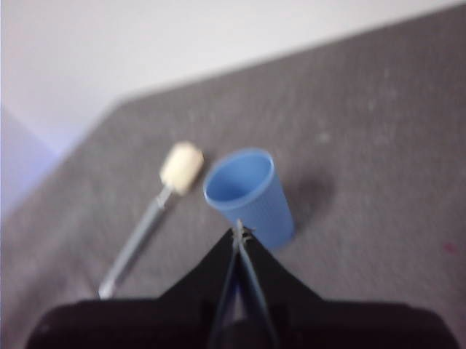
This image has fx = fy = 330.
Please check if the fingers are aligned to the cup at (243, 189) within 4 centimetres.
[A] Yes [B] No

B

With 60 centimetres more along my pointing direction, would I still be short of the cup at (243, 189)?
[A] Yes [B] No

B

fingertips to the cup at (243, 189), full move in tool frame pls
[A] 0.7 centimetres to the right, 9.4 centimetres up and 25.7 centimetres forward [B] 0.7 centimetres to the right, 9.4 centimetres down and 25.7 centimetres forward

B

